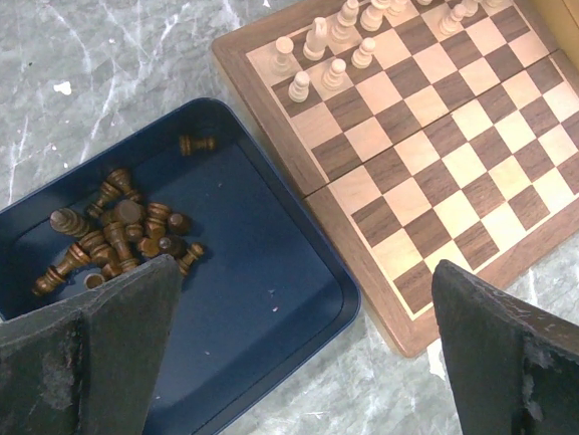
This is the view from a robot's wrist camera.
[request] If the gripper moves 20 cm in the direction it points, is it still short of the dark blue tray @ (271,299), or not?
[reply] no
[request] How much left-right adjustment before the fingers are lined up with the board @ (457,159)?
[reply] 12 cm to the right
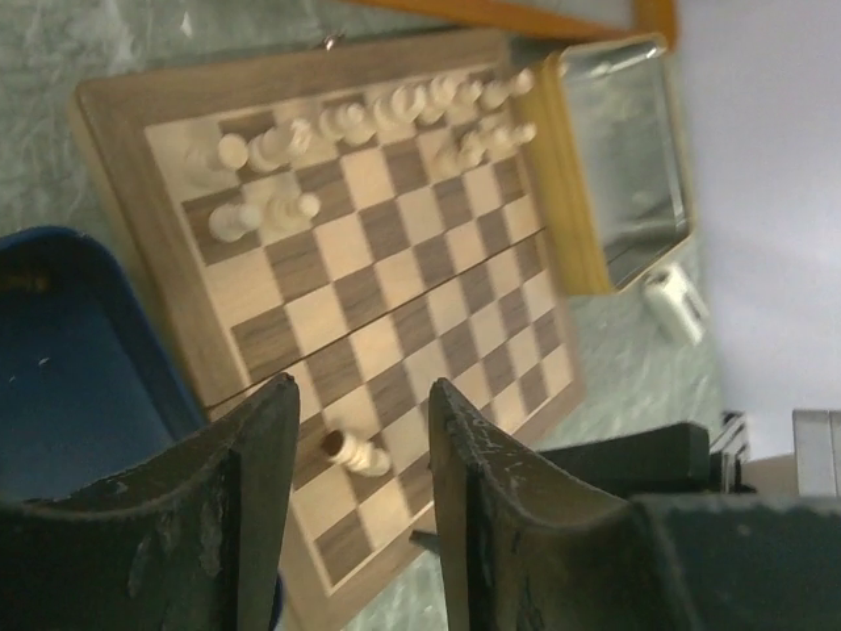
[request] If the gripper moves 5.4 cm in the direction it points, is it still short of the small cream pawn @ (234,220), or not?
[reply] yes
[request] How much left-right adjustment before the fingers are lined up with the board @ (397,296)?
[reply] 1 cm to the right
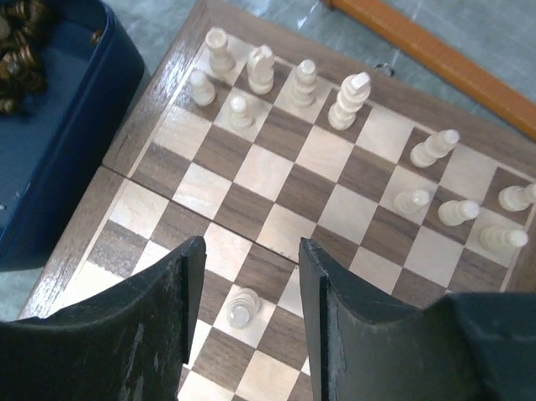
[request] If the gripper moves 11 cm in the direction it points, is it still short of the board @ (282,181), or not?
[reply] no
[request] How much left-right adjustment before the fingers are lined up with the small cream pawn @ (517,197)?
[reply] 16 cm to the right
